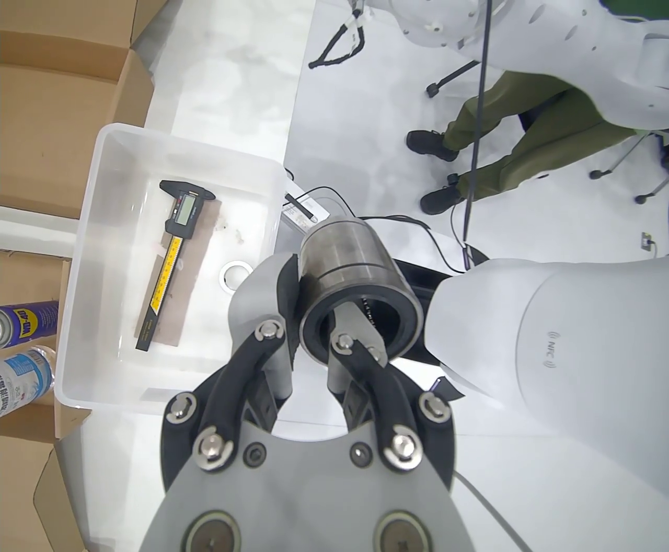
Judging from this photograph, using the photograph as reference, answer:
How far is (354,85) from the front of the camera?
3.804 feet

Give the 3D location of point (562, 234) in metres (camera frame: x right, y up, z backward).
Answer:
(1.478, 0.265, -1.420)

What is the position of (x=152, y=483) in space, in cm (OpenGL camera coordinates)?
(-23.9, -29.8, -34.1)

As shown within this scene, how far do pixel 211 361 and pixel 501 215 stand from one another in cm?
156.8

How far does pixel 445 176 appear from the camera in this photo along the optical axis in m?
1.253

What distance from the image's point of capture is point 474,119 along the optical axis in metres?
0.920

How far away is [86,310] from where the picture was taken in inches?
10.79

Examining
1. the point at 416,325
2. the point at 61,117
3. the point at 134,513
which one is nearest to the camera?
the point at 416,325

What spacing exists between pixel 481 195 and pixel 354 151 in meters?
0.593

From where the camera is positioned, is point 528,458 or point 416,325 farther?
point 528,458

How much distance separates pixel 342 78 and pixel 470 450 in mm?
2009

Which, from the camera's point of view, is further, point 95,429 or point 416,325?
point 95,429

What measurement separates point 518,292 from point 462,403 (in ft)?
4.097

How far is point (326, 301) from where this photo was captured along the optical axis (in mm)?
110

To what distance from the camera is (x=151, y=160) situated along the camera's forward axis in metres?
0.325

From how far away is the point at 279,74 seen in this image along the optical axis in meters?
0.373

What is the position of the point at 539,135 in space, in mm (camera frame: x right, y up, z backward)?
(685, 443, -718)

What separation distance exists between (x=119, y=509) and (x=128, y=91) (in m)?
0.573

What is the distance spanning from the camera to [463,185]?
110.3 centimetres

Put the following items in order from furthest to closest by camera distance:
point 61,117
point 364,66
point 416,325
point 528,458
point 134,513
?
point 528,458
point 364,66
point 134,513
point 61,117
point 416,325

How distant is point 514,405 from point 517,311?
0.123 meters

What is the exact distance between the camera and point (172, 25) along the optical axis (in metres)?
0.339

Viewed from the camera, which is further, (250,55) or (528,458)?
(528,458)
